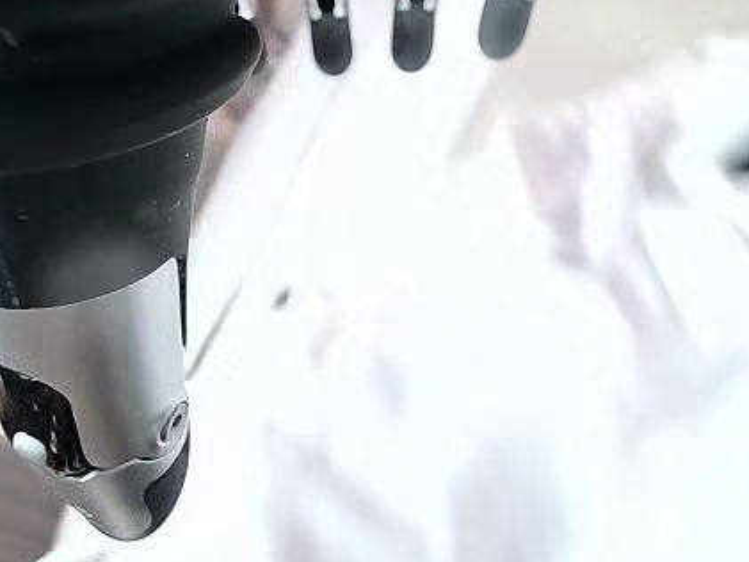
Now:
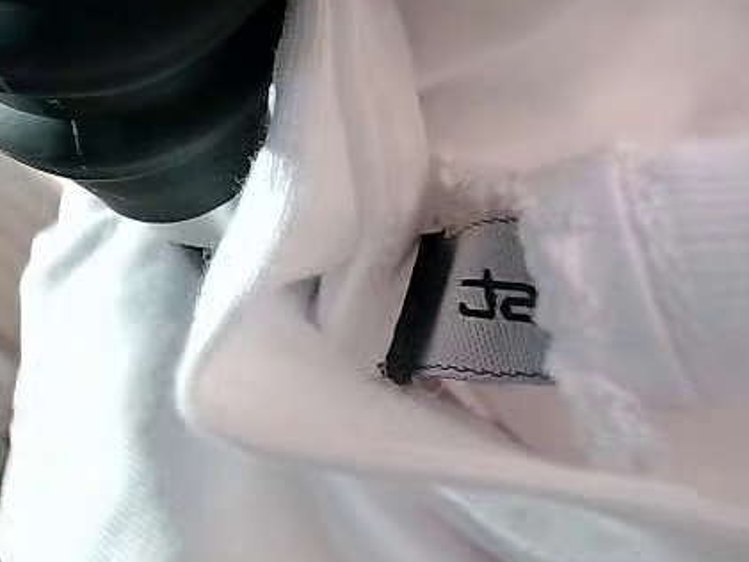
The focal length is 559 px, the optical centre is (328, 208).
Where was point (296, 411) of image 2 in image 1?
out of view
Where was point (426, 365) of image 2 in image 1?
out of view
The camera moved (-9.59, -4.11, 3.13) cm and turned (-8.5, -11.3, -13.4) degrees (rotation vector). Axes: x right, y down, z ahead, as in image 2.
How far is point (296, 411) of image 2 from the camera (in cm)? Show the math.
In image 1: out of view, so can't triangulate
Estimated depth ≈ 7.8 cm
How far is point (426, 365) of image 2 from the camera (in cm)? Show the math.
In image 1: out of view, so can't triangulate
Estimated depth ≈ 8.6 cm
